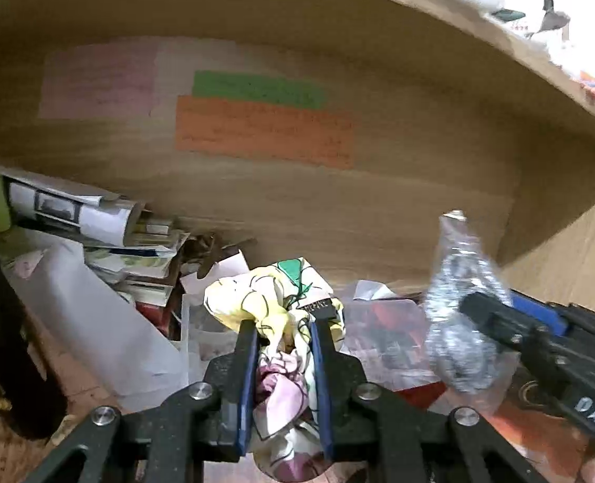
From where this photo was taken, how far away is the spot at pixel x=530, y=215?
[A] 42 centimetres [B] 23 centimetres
[A]
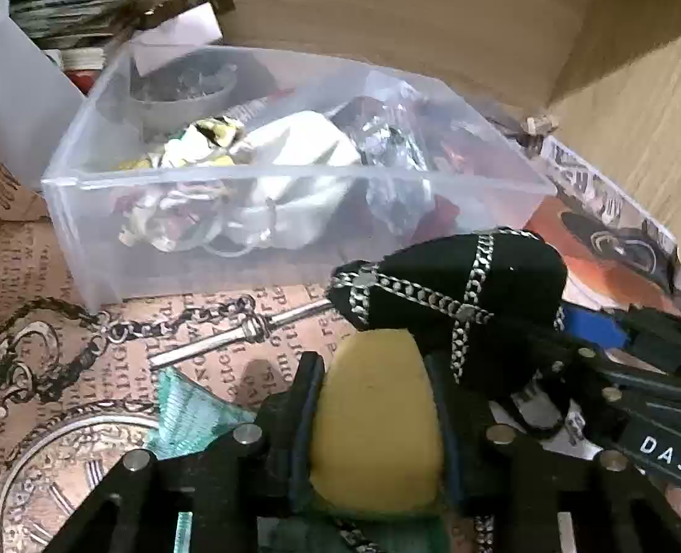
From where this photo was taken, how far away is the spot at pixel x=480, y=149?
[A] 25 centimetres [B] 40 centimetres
[A]
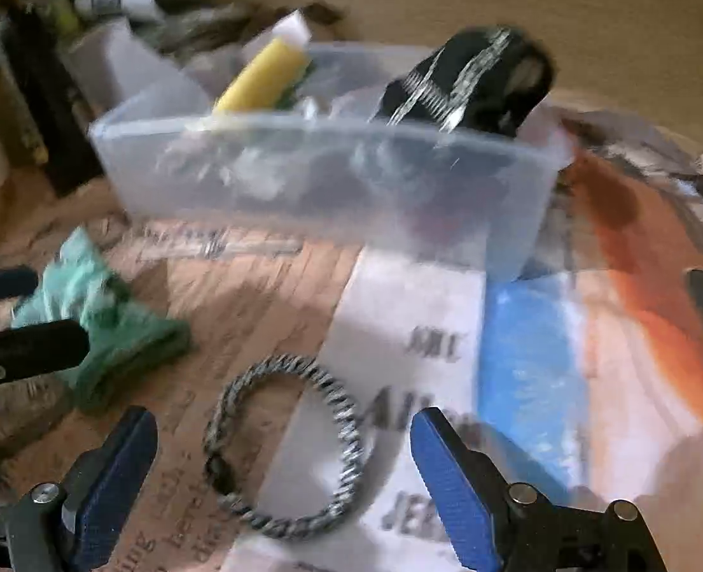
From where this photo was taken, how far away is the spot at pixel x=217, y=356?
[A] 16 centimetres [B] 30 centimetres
[A]
